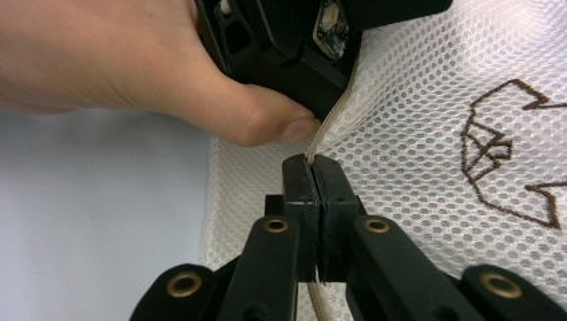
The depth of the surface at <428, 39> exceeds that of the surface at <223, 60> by 1.8 inches.
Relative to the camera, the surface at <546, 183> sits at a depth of 4.3 inches.
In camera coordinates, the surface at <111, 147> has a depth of 6.5 inches.
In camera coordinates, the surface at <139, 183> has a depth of 6.2 inches.
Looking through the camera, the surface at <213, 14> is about 4.0 inches away.
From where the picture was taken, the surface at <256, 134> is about 4.1 inches away.
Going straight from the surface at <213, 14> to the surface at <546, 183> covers 5.5 inches.
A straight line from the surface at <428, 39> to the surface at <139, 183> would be 6.7 inches long.
